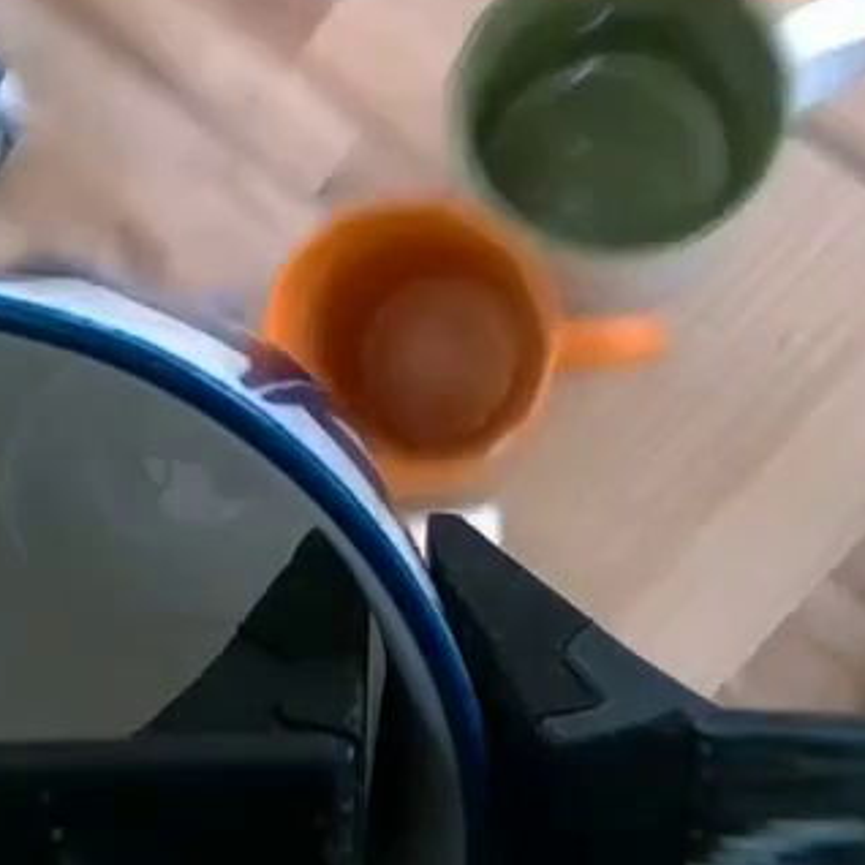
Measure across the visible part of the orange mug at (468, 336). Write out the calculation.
Physical span: about 7.9 cm
Edge pixels: (365, 208), (532, 415)
Apparent span = sqrt((532 - 365)^2 + (415 - 208)^2) = 266 px
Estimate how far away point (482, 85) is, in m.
0.293
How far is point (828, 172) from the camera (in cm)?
31.9
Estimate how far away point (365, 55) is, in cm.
41.1
